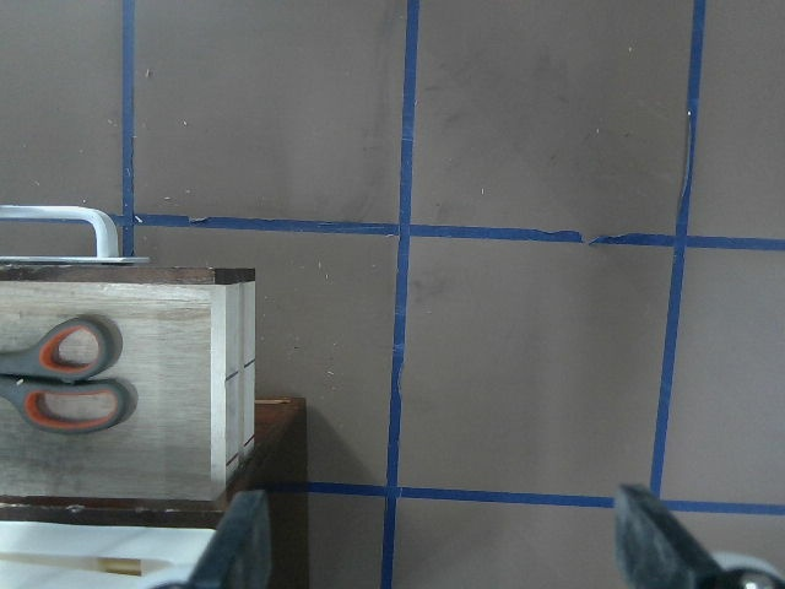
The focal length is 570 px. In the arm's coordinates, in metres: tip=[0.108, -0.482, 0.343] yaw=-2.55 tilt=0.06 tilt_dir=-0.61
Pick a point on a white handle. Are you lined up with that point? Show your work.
White handle: pixel (104, 230)
Where the gripper would land: (421, 343)
Gap right in the picture ≈ -0.272 m
Gap up in the picture ≈ 0.106 m
Picture right, in the arm's axes = (cos(yaw), sin(yaw)) = (cos(-2.55), sin(-2.55)) = (-0.830, -0.558)
Picture up, in the arm's axes = (-sin(yaw), cos(yaw)) = (0.558, -0.830)
Move = gap right × picture right + gap up × picture up = -0.272 × (-0.830, -0.558) + 0.106 × (0.558, -0.830) = (0.285, 0.064) m
Goal = tip + move = (0.108, -0.482) + (0.285, 0.064) = (0.393, -0.418) m
Distance to move = √(0.285² + 0.064²) = 0.292 m
Lined up (within 0.02 m)? 0.292 ≥ 0.02, so no
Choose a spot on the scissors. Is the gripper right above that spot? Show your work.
Scissors: pixel (47, 387)
Where the gripper would land: (421, 343)
Gap right in the picture ≈ -0.232 m
Gap up in the picture ≈ -0.002 m
Picture right, in the arm's axes = (cos(yaw), sin(yaw)) = (cos(-2.55), sin(-2.55)) = (-0.830, -0.558)
Picture up, in the arm's axes = (-sin(yaw), cos(yaw)) = (0.558, -0.830)
Move = gap right × picture right + gap up × picture up = -0.232 × (-0.830, -0.558) + (-0.002) × (0.558, -0.830) = (0.191, 0.131) m
Goal = tip + move = (0.108, -0.482) + (0.191, 0.131) = (0.299, -0.351) m
Distance to move = √(0.191² + 0.131²) = 0.232 m
Lined up (within 0.02 m)? 0.232 ≥ 0.02, so no
